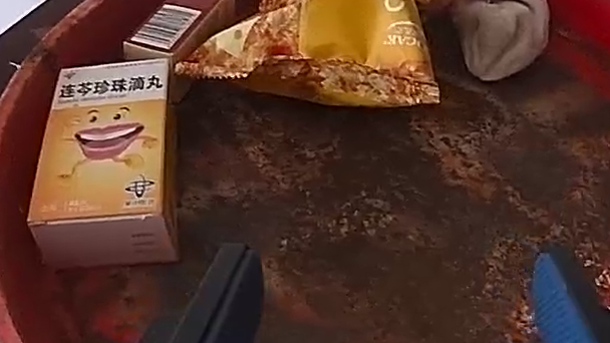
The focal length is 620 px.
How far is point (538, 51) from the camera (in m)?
0.303
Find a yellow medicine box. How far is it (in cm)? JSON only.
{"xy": [106, 166], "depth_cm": 20.2}
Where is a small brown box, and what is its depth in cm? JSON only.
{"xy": [182, 21], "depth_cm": 27.4}
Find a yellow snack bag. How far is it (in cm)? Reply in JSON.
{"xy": [352, 21], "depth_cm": 25.4}
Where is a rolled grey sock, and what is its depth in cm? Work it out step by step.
Pixel: (503, 26)
Edge pixels: (458, 39), (549, 9)
Apparent size = √((549 - 458)² + (39 - 9)²) = 96 px
Physical size ≈ 4.9 cm
Distance from the camera = focal length · physical size / apparent size = 620 · 4.9 / 96 = 31.6 cm
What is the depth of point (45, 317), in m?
0.174
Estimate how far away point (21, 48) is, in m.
0.531
